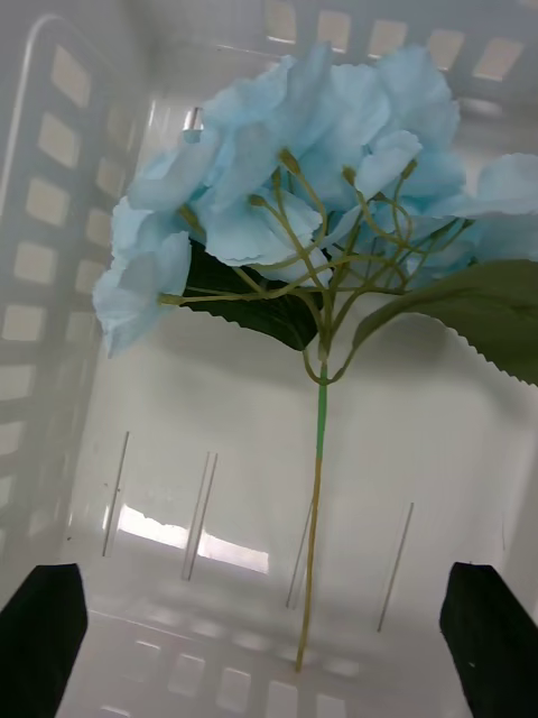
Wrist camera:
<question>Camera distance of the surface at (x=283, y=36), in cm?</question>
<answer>20.1cm, roughly.</answer>
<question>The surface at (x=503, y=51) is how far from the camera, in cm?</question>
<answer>The camera is 18.3cm from the surface at (x=503, y=51).</answer>
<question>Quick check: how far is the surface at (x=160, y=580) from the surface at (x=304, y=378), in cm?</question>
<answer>Around 14.1cm.</answer>
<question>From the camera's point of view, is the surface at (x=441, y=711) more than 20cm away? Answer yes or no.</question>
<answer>Yes.</answer>
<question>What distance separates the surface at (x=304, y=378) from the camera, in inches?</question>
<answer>It's roughly 9.2in from the lens.</answer>
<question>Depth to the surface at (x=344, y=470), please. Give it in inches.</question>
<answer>Maybe 9.3in.</answer>
